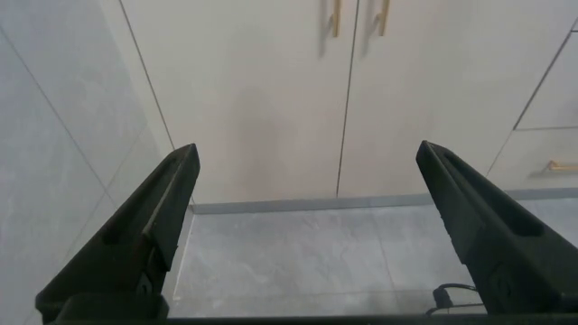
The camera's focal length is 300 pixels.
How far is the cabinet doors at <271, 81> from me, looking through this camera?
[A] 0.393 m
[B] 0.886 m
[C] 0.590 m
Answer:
[C]
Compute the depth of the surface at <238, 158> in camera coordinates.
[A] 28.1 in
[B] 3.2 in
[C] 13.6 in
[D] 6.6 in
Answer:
[A]
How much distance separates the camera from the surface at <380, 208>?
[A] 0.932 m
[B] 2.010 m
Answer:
[A]
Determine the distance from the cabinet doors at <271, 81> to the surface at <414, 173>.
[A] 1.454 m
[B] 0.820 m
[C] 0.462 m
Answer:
[C]
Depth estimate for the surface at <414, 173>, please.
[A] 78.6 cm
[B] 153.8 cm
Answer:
[A]
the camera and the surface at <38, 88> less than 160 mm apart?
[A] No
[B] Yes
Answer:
[A]
